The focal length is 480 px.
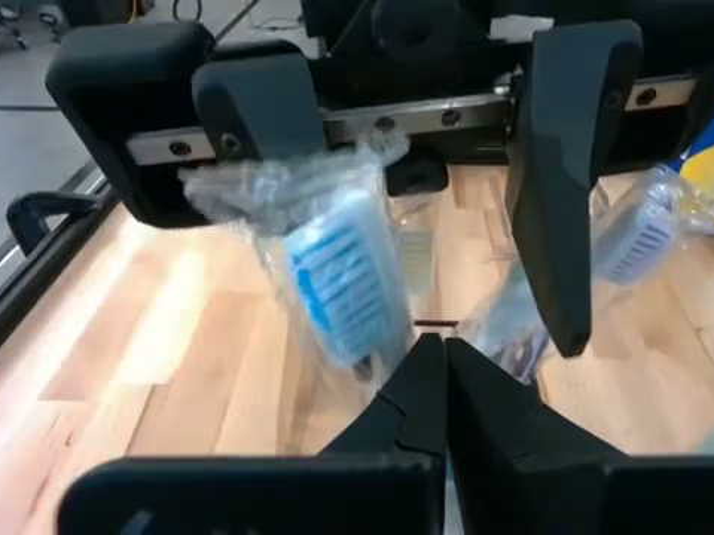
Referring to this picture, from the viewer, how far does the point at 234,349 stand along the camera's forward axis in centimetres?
41.7

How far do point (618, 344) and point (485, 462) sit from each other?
0.395 m

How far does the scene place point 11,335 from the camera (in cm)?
44.3

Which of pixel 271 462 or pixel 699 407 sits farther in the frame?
pixel 699 407

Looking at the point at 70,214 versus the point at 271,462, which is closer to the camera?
the point at 271,462

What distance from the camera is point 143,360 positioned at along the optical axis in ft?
1.352

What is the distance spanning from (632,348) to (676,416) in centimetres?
7.0

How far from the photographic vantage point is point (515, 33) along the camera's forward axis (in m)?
0.122

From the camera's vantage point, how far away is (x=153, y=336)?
1.421ft

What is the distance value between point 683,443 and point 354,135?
1.126ft

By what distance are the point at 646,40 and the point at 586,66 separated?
1.10 inches

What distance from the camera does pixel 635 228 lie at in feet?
0.484

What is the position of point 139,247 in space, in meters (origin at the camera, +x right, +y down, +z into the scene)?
(-0.234, -0.022, 0.541)

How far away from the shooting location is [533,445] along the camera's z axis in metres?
0.058

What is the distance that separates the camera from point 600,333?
413 millimetres

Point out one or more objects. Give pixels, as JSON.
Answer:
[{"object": "blue-bristled wrapped brush", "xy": [339, 283]}]

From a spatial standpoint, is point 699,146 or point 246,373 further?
point 699,146

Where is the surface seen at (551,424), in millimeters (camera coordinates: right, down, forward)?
(27, 21, 63)
